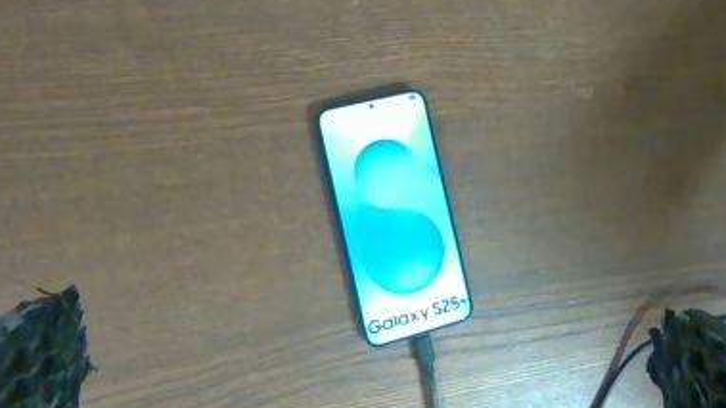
What's the remaining forward stroke to the phone near (378, 142)?
A) 18.3 centimetres
B) 29.3 centimetres
Answer:
B
